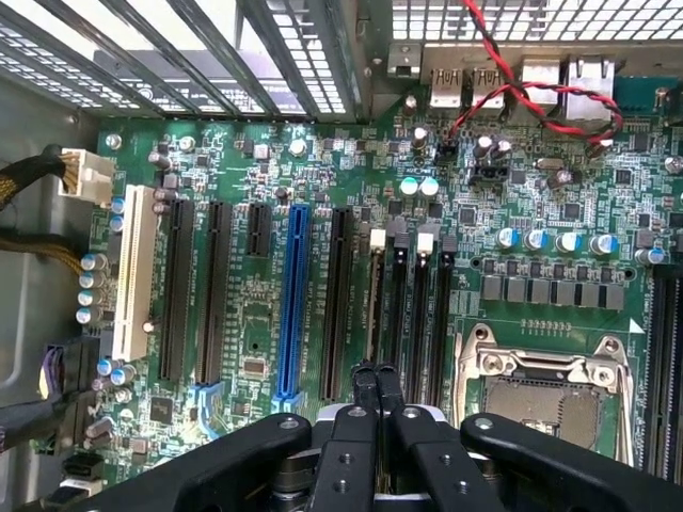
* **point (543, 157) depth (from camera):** 19 centimetres
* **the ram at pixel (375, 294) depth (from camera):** 18 centimetres
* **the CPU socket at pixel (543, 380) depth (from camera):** 19 centimetres
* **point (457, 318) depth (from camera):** 19 centimetres
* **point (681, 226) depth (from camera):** 18 centimetres
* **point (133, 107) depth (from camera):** 20 centimetres
